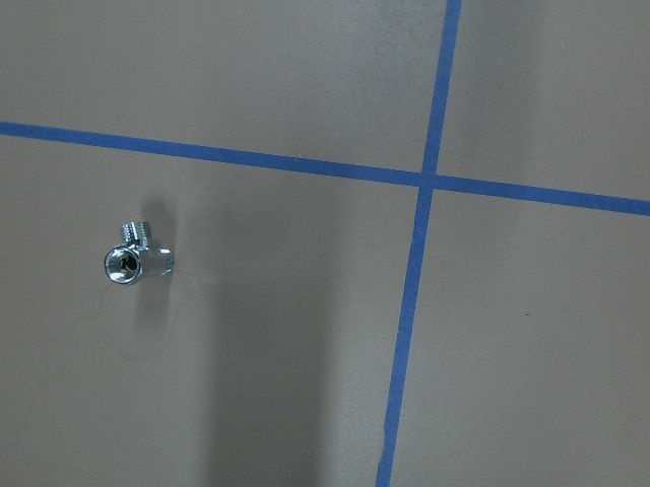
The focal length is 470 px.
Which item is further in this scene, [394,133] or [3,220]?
[3,220]

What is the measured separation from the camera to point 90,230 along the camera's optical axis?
1.176 ft

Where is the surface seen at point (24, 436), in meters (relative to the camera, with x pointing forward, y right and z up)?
(0.366, -0.236, -0.154)

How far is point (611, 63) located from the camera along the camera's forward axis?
0.323 m

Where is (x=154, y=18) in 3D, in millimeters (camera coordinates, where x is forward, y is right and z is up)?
(351, -128, 168)

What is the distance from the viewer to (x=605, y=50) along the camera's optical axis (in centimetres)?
32.3

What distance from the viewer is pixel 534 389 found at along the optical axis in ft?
1.091

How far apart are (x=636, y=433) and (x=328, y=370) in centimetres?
22.1

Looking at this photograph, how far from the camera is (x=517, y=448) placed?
13.17 inches

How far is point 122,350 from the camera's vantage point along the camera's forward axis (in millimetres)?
358

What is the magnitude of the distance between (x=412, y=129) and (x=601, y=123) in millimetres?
130

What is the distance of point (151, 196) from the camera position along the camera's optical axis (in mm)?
354

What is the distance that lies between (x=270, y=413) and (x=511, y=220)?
0.225 metres

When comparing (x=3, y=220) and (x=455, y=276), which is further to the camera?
(x=3, y=220)

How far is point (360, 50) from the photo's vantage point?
33.8 cm

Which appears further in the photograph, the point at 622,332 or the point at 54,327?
the point at 54,327

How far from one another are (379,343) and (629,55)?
10.48 inches

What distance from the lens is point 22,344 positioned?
14.35 inches

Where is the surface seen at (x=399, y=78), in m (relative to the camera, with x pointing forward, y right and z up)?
(0.336, 0.053, 0.117)

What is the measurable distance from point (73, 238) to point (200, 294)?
10.8 cm

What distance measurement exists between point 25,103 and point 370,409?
350 mm
